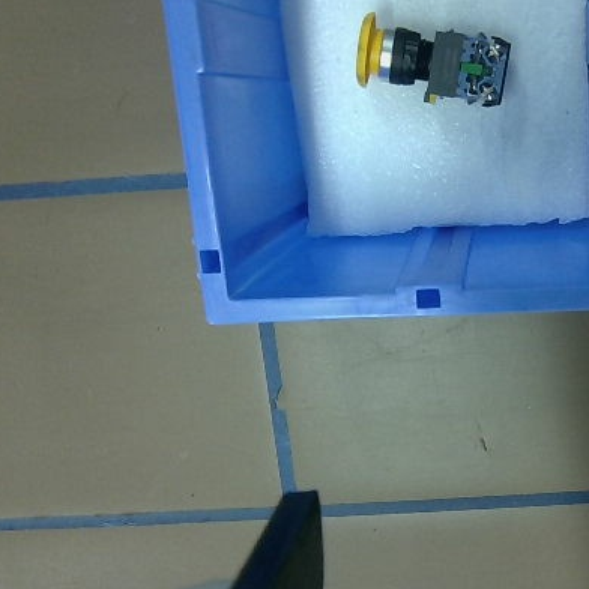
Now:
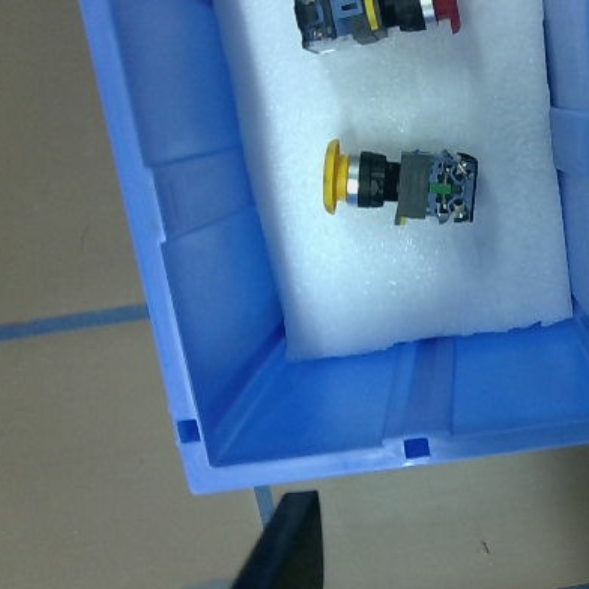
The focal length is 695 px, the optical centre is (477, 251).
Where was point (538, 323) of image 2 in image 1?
[556, 220]
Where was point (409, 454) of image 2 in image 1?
[420, 304]
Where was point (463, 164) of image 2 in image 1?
[496, 46]
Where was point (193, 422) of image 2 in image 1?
[215, 253]
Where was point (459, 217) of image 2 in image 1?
[487, 99]
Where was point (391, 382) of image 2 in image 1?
[407, 254]
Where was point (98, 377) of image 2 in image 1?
[125, 242]
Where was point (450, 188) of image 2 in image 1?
[481, 69]
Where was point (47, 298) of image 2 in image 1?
[82, 159]
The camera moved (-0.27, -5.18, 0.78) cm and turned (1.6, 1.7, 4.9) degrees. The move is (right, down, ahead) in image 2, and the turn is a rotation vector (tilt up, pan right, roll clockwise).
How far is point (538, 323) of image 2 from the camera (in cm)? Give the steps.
In image 1: (556, 220)
Lens distortion: small
Corrected for the turn = (556, 220) rotated by (-1.6, -1.7, -4.9) degrees = (533, 234)
Disparity in y = 234 - 323 = -89 px
Pixels from centre = 234 - 251 = -17 px
Depth = (focal length * move down - pixels from centre * move ahead) / disparity = (695 * (-5.18) - (-17) * 0.78) / (-89) = (-3600.1 - (-13.26)) / (-89) = -3586.84 / (-89) = 40.3 cm
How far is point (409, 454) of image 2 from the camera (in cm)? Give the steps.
In image 1: (420, 304)
Lens distortion: small
Corrected for the turn = (420, 304) rotated by (-1.6, -1.7, -4.9) degrees = (405, 329)
Disparity in y = 329 - 454 = -125 px
Pixels from centre = 329 - 251 = 78 px
Depth = (focal length * move down - pixels from centre * move ahead) / disparity = (695 * (-5.18) - 78 * 0.78) / (-125) = (-3600.1 - 60.84) / (-125) = -3660.94 / (-125) = 29.3 cm
